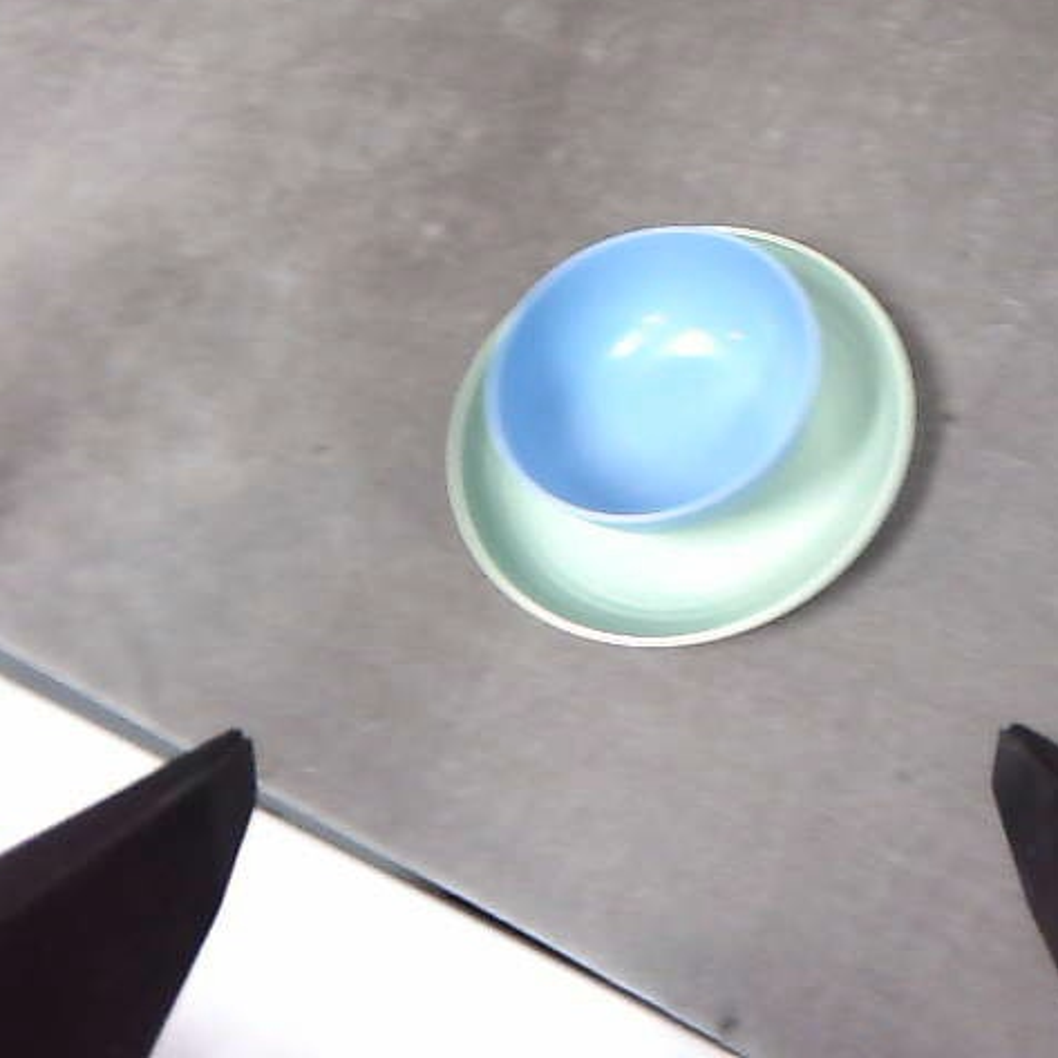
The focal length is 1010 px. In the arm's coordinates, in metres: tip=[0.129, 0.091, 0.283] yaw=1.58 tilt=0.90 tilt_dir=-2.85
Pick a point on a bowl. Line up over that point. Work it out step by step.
Bowl: pixel (654, 376)
Where the gripper would land: (872, 946)
Offset right in the picture ≈ -0.071 m
Offset up in the picture ≈ 0.241 m
Picture right, in the arm's axes = (cos(yaw), sin(yaw)) = (cos(1.58), sin(1.58)) = (-0.009, 1.000)
Picture up, in the arm's axes = (-sin(yaw), cos(yaw)) = (-1.000, -0.009)
Move = offset right × picture right + offset up × picture up = -0.071 × (-0.009, 1.000) + 0.241 × (-1.000, -0.009) = (-0.240, -0.073) m
New position = tip + move = (0.129, 0.091) + (-0.240, -0.073) = (-0.111, 0.018) m
Length of the move = √((-0.240)² + (-0.073)²) = 0.251 m
Lined up before the move (within 0.02 m)? 0.251 ≥ 0.02, so no
